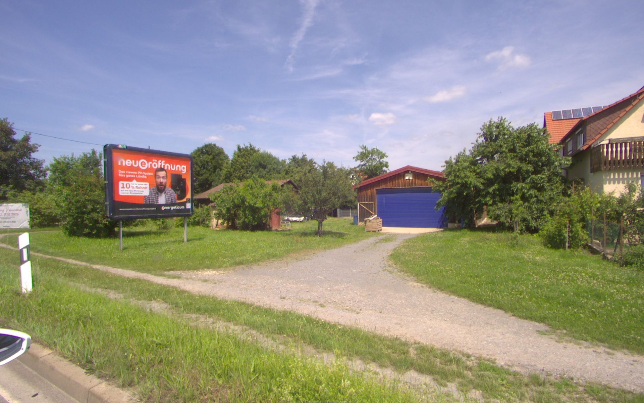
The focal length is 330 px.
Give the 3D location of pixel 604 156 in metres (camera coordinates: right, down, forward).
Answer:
(12.78, -2.24, 14.93)

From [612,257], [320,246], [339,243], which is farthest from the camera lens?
[339,243]

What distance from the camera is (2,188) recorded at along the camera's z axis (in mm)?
27037

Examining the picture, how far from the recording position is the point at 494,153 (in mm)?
20539

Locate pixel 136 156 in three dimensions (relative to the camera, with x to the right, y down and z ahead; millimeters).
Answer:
(-7665, -2034, 13586)

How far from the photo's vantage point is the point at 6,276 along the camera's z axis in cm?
595

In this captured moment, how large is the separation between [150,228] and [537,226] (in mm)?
24028

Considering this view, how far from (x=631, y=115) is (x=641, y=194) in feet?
16.8

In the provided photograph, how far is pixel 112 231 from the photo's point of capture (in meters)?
18.8

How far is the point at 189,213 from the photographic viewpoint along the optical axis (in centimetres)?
1573

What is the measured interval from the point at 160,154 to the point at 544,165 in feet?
68.9

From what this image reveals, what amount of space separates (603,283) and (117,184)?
15.6 metres

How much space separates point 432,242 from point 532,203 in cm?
677

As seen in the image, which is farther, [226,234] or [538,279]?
[226,234]

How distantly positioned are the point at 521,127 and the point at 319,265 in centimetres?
1675

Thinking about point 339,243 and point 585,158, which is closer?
point 339,243

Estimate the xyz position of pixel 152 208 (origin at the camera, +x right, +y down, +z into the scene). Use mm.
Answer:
(-7334, 44, 14212)

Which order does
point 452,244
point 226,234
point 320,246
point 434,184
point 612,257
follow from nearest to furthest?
point 612,257
point 452,244
point 320,246
point 226,234
point 434,184

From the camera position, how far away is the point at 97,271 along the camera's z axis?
8.95m

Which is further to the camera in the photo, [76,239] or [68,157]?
[68,157]

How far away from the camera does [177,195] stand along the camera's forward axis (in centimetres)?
1523

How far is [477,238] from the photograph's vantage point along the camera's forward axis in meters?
16.1

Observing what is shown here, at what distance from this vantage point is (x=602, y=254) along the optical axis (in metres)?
11.4
